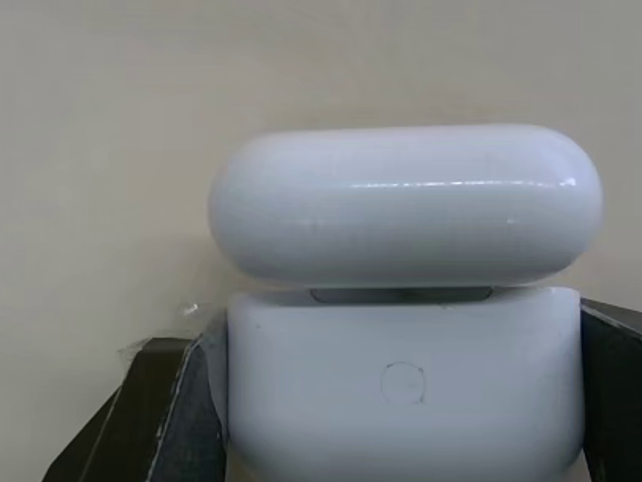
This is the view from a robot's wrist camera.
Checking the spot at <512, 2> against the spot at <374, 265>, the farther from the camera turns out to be the spot at <512, 2>.
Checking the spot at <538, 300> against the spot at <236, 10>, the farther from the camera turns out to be the spot at <236, 10>.
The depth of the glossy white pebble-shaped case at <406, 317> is 85 mm.
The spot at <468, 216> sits 75 mm from the camera.
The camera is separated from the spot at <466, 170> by 76 mm.
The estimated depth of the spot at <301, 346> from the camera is 84 mm.
